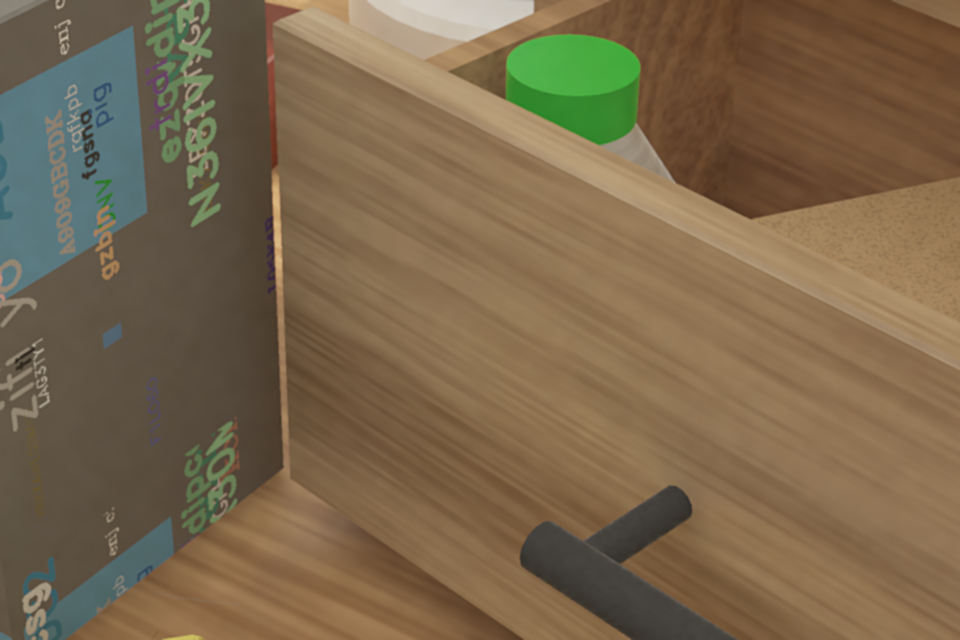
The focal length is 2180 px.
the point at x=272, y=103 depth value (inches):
27.3
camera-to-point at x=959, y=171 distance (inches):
21.8
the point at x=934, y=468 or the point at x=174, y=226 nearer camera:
point at x=934, y=468
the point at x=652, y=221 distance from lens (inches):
16.3
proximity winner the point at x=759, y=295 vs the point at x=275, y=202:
point at x=759, y=295
